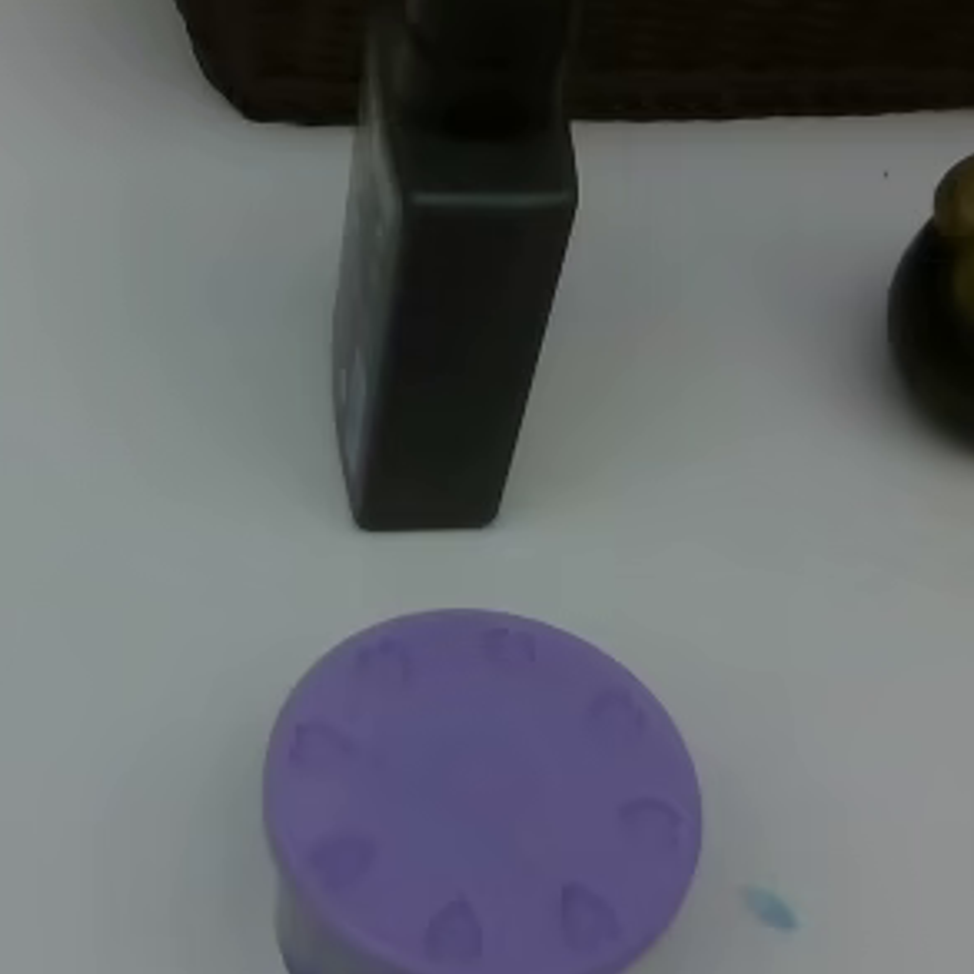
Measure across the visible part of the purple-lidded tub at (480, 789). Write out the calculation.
Real span ≈ 7.4 cm
Edge pixels: (274, 738), (669, 920)
Span in pixels = √((669 − 274)² + (920 − 738)²) = 435 px
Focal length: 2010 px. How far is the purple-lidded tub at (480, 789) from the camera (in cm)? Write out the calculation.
Distance = focal length × real span / span in pixels = 2010 × 7.4 / 435 = 34.2 cm
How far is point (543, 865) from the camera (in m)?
0.343
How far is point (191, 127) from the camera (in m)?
0.526
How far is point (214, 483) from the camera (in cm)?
45.7
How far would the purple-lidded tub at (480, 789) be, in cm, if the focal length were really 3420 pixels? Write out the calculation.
Distance = focal length × real span / span in pixels = 3420 × 7.4 / 435 = 58.2 cm
